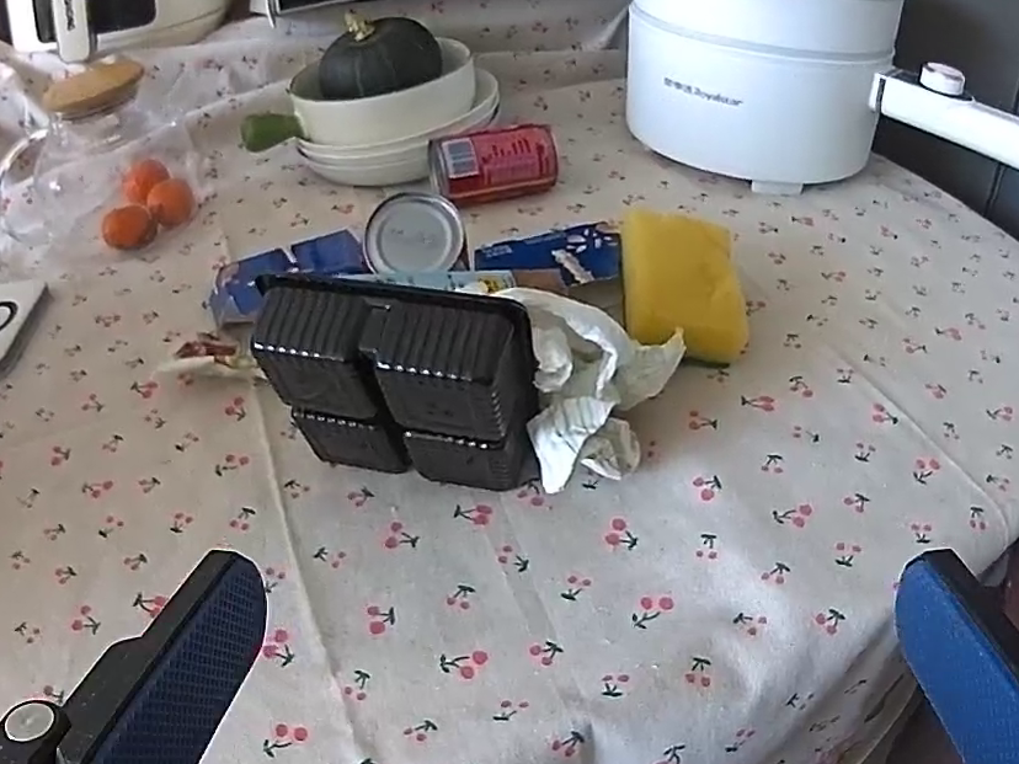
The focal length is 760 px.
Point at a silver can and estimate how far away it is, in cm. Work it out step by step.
Position in the image: (415, 238)
Edges: (364, 229), (466, 243)
Apparent size = √((466 - 364)² + (243 - 229)²) = 103 px
Actual size ≈ 5.2 cm
Distance from the camera = focal length · actual size / apparent size = 760 · 5.2 / 103 = 38.4 cm
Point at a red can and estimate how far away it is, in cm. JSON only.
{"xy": [495, 161], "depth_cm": 50.8}
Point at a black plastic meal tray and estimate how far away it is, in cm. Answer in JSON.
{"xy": [396, 378], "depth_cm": 26.9}
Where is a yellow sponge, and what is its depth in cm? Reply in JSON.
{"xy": [686, 286], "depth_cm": 38.8}
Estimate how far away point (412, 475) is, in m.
0.346
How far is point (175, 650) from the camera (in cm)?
7.2
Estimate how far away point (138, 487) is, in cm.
32.6
